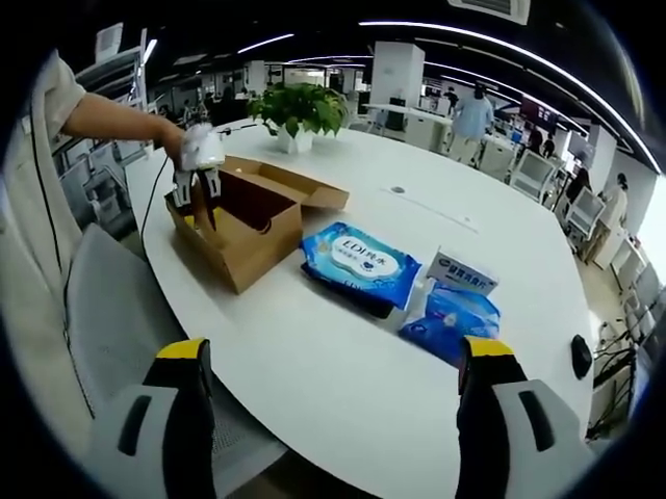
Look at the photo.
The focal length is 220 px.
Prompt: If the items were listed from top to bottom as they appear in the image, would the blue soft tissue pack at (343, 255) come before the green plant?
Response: no

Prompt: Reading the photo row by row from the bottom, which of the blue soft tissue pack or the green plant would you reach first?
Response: the blue soft tissue pack

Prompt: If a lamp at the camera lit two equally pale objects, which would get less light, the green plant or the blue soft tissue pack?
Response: the green plant

